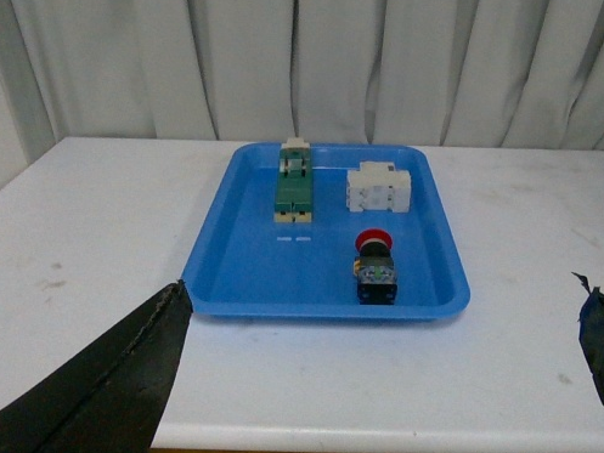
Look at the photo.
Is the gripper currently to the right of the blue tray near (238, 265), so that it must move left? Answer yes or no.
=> yes
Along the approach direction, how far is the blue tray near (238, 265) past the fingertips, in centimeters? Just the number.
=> 32.4
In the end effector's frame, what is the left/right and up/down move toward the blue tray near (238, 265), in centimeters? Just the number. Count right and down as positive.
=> [-11.0, 26.0]
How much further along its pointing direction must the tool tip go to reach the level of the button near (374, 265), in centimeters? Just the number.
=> 28.5
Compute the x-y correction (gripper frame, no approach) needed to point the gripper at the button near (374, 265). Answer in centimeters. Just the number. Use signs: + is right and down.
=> [3.0, 22.8]
